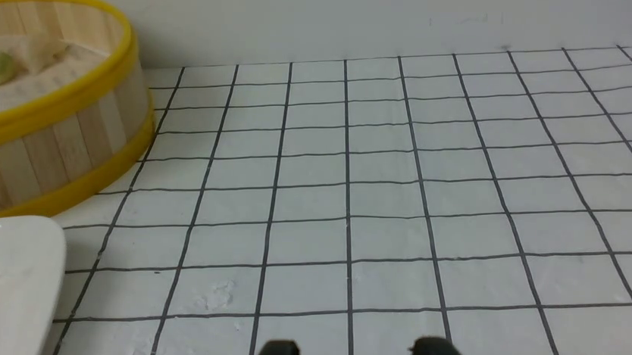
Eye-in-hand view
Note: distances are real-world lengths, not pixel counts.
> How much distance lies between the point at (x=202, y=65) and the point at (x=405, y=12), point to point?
19.1 cm
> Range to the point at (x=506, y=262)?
37.2 cm
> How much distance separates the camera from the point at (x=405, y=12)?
60.9 cm
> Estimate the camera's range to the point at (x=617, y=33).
61.7 cm
